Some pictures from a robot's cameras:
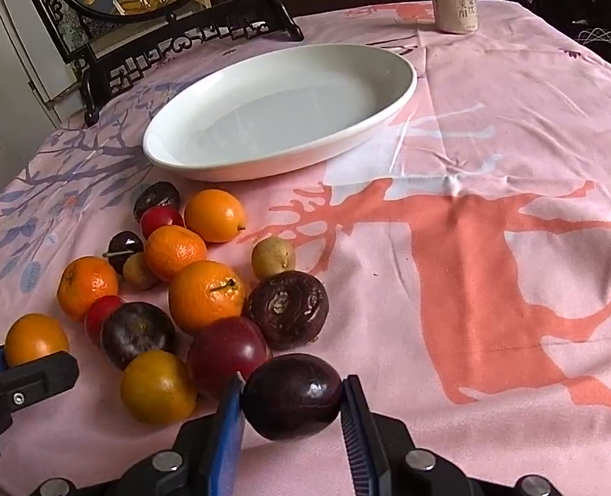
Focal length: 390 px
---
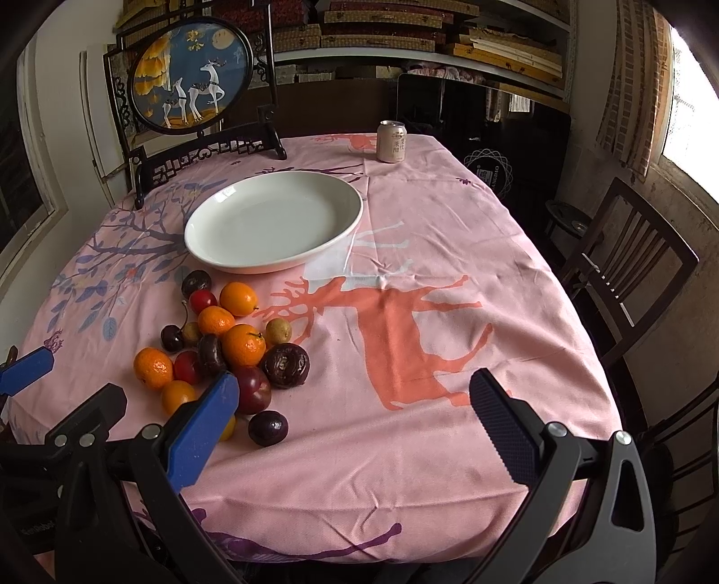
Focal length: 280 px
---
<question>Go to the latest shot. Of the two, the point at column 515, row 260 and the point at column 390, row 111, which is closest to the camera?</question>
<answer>the point at column 515, row 260</answer>
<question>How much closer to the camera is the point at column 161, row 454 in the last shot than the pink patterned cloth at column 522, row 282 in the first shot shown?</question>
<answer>4.8 inches</answer>
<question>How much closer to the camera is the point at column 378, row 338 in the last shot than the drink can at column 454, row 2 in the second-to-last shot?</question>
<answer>7.0 inches</answer>
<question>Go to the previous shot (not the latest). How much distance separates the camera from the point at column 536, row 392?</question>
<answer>5.0 inches</answer>
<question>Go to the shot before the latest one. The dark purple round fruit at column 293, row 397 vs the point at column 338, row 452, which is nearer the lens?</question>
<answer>the dark purple round fruit at column 293, row 397</answer>
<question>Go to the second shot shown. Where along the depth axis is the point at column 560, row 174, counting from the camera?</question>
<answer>44.0 inches</answer>
